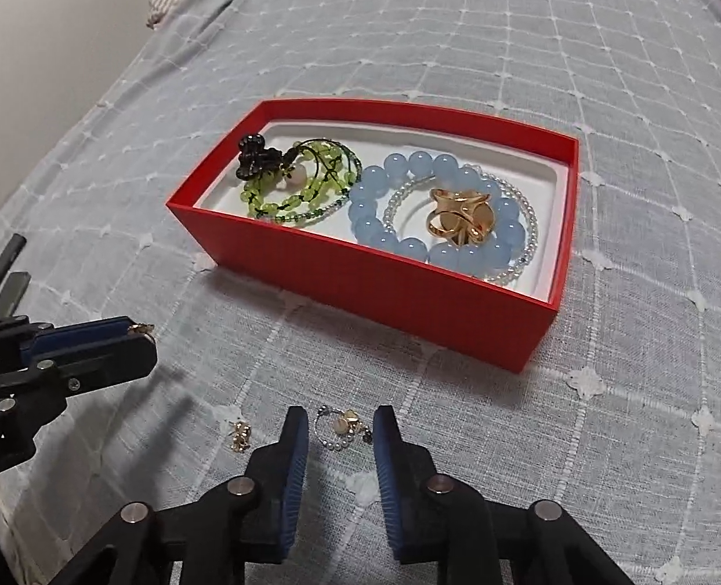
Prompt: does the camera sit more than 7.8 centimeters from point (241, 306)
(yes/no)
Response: Yes.

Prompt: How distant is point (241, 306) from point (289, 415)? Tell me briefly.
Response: 8.9 centimeters or so.

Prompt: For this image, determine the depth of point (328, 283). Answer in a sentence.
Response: The camera is 15.1 centimeters from point (328, 283).

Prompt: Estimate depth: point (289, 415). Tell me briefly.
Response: 10.9 centimeters, roughly.

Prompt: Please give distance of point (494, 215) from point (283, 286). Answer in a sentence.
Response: It's about 10.8 centimeters.

